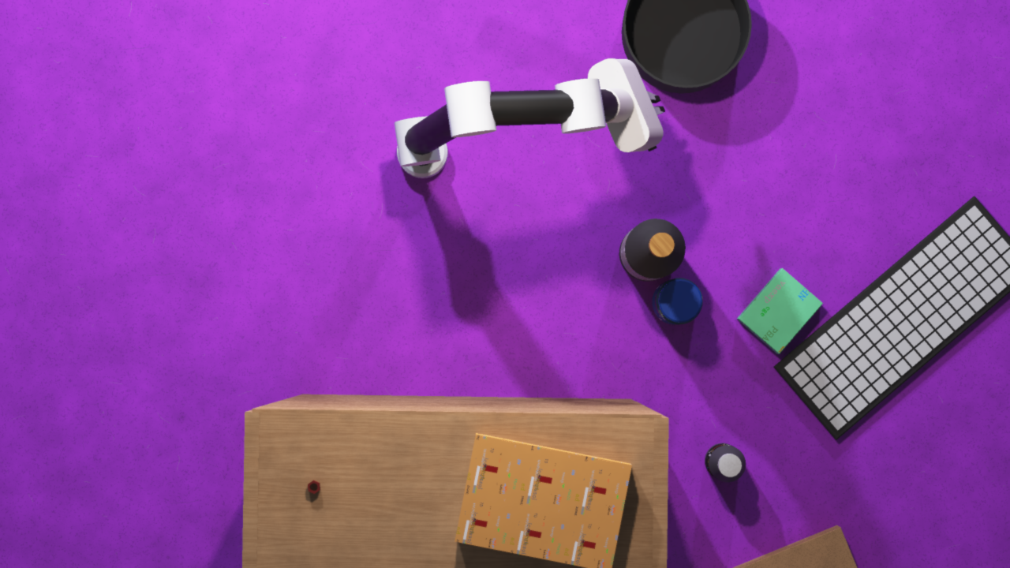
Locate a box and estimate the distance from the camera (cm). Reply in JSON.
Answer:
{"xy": [779, 311], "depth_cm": 307.2}

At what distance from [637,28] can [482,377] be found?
51.9 centimetres

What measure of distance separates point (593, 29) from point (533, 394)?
0.504m

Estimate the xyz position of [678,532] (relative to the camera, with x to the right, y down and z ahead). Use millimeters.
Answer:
(235, 337, 3094)

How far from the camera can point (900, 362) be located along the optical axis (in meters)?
3.082

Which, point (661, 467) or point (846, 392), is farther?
point (846, 392)

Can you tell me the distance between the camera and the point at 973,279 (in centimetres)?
308.7

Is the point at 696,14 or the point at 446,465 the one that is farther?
the point at 696,14

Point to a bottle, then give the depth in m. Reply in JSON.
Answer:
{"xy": [652, 250], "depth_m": 2.801}

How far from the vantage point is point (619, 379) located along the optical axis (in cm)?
309.9

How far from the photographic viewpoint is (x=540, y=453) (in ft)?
8.068

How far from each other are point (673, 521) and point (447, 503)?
681 mm

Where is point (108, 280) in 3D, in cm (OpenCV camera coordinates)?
(-54.0, -0.5, 310.3)

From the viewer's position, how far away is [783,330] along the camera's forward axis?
307.2 centimetres

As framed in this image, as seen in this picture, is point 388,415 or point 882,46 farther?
point 882,46

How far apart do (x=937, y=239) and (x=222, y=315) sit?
38.39 inches

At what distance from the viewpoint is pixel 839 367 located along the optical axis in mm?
3082

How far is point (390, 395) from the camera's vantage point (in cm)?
308.8

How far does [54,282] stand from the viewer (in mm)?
3103
